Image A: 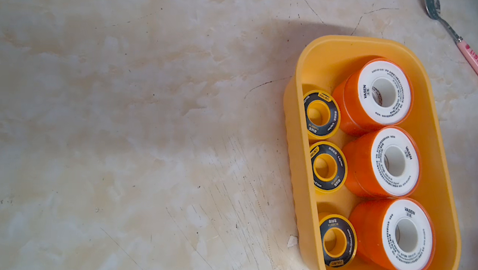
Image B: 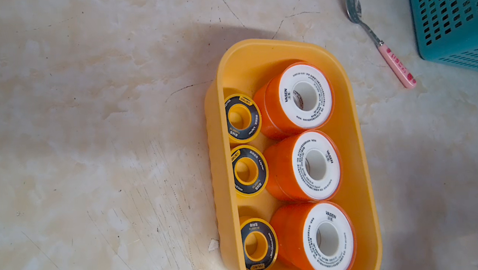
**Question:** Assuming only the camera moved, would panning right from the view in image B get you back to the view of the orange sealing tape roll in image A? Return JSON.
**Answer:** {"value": "no"}

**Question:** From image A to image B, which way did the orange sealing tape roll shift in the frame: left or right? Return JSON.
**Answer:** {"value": "left"}

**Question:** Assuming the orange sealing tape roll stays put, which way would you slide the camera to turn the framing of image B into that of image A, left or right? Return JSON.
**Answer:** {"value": "left"}

